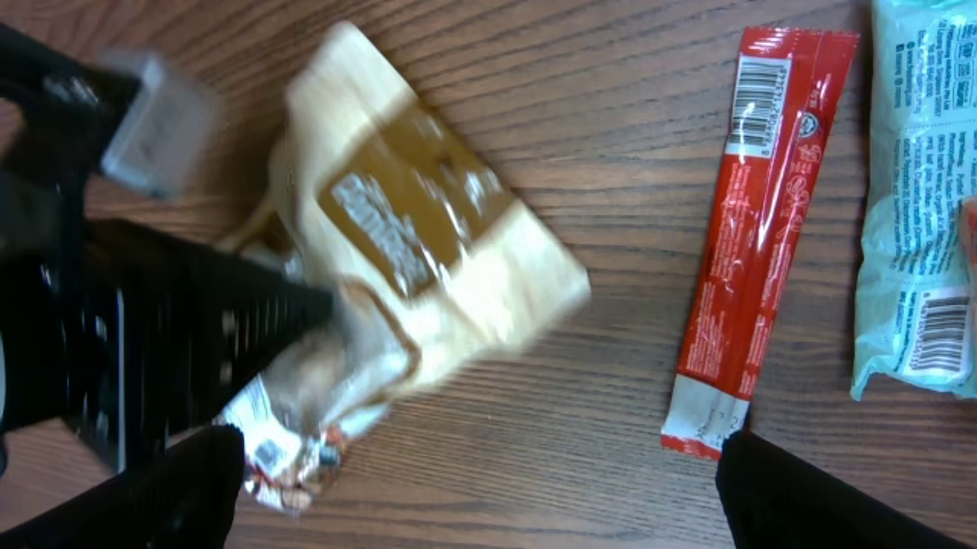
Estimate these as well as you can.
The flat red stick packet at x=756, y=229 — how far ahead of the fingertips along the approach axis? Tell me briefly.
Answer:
About 9.0cm along the axis.
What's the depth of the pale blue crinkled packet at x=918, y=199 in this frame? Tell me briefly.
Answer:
Maybe 14.0cm.
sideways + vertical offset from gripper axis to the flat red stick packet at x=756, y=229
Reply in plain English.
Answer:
Needs 9.3cm to the right and 1.4cm up to point at the flat red stick packet at x=756, y=229.
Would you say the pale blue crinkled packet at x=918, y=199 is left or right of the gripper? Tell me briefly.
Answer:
Right, I think.
